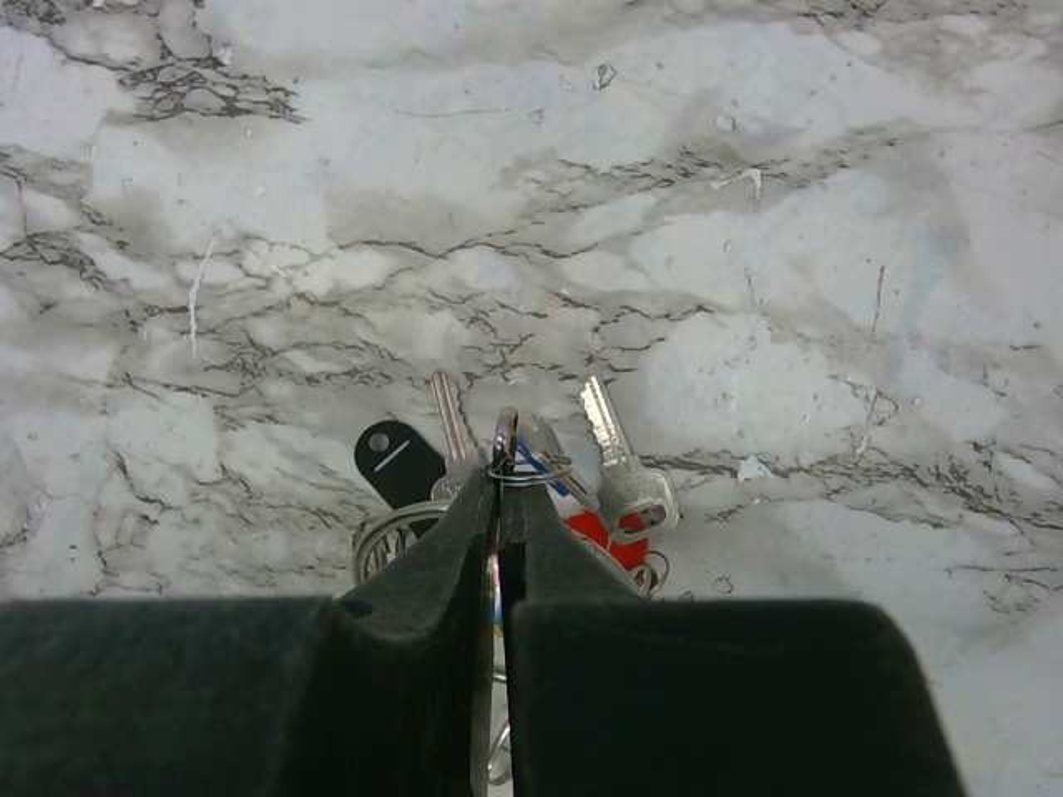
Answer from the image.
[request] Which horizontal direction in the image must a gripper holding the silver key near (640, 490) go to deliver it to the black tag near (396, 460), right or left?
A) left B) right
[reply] A
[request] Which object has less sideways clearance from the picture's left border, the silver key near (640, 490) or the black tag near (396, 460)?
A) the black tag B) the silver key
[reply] A
